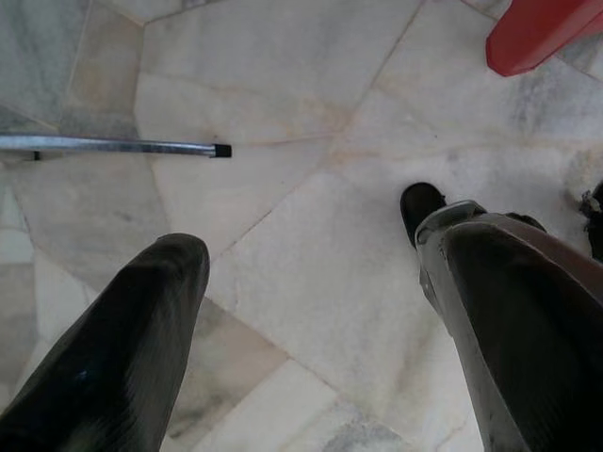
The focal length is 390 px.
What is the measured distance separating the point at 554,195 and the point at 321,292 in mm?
394

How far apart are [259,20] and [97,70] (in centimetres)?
30.9

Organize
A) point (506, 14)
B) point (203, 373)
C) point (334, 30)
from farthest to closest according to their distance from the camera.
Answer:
point (203, 373) > point (334, 30) > point (506, 14)

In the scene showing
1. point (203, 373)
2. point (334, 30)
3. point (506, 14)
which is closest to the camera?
point (506, 14)

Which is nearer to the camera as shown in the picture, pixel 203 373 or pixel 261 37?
pixel 261 37

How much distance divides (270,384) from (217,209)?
32.9 centimetres

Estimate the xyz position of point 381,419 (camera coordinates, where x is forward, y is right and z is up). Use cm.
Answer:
(66.2, 12.5, -34.0)

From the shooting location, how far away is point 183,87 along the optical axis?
25.80 inches

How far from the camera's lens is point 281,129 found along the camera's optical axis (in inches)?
25.02

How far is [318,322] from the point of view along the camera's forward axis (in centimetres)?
66.2

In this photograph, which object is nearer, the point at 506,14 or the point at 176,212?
the point at 506,14

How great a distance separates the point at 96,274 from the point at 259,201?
360mm

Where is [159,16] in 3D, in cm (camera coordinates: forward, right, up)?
(64.7, -25.1, 34.9)

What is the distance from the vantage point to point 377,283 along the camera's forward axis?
2.092 feet

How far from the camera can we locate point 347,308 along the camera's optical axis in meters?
0.651

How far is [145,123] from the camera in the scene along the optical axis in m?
0.677

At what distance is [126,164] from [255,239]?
275mm

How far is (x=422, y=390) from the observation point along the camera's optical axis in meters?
0.643

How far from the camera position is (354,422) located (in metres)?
0.671

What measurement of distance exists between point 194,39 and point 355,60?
27.2 cm

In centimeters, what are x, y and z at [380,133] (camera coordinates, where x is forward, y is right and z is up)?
(61.2, 11.4, 14.2)

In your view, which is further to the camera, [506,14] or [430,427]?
[430,427]

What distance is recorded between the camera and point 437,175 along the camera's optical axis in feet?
1.993
